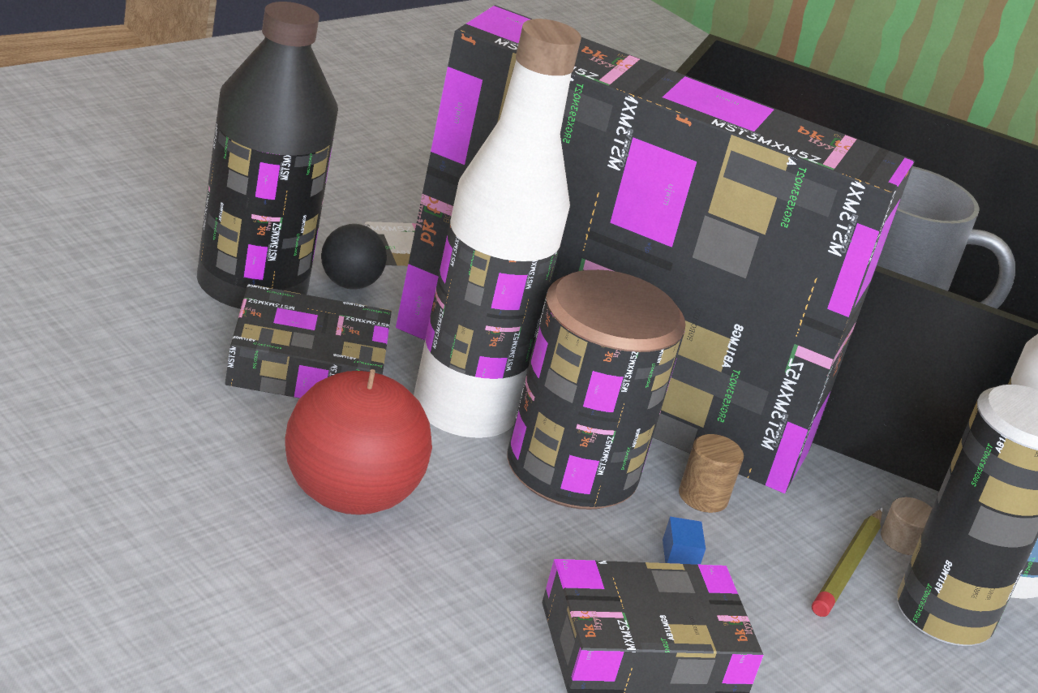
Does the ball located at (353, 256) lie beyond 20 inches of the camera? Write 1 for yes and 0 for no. 1
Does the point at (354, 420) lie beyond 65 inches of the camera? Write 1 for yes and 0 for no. 0
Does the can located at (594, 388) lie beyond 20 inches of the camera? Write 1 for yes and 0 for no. 1
